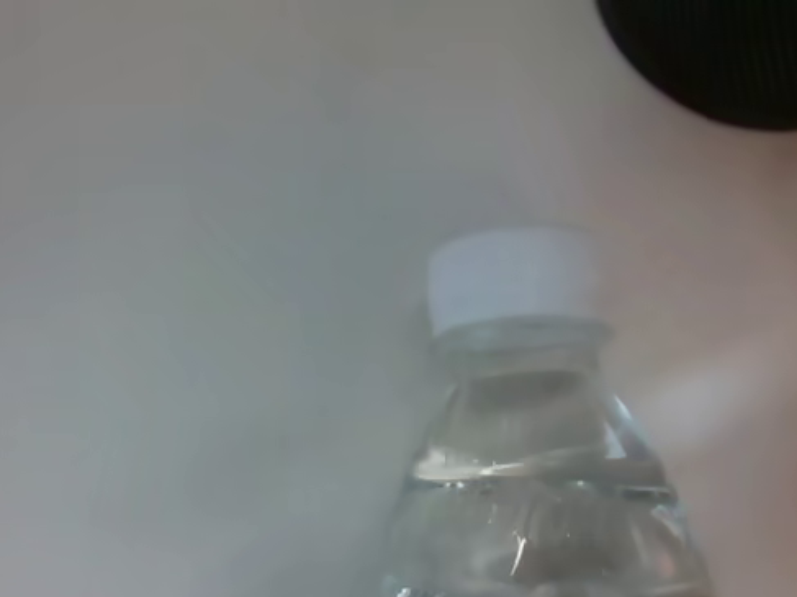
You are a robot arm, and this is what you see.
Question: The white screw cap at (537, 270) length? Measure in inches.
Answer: about 1.4in

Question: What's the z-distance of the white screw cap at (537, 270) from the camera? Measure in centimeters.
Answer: about 21.1cm

